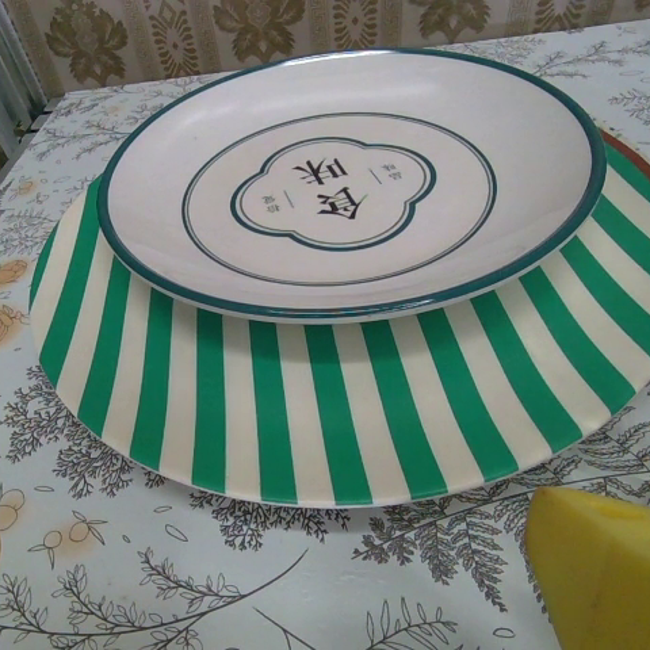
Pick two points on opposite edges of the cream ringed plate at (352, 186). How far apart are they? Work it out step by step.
Physical size ≈ 18.7 cm
Edges: (101, 220), (603, 153)
Size in the image = sqrt((603 - 101)^2 + (220 - 153)^2) = 506 px
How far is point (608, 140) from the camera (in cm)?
22.7
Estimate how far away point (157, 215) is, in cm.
22.8
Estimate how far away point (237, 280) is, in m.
0.192
